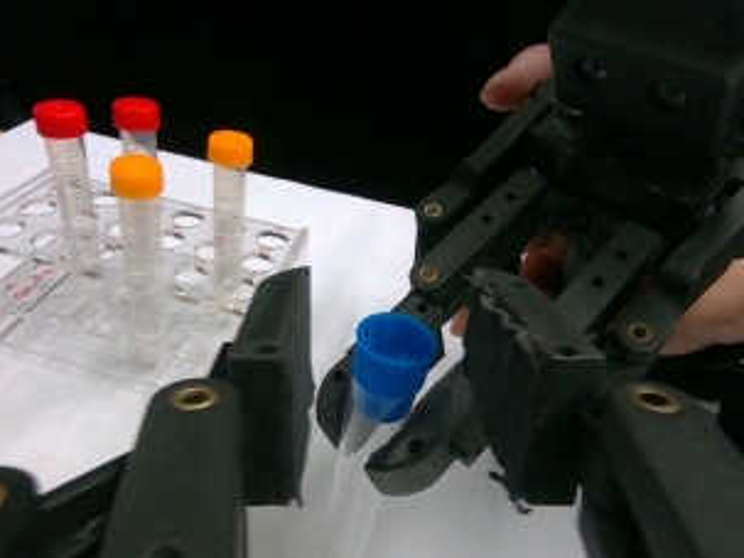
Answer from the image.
nearer of the orange cap seen at (136,173) and the blue-capped tube seen at (396,342): blue-capped tube
the orange cap seen at (136,173) breadth (cm): 2.0
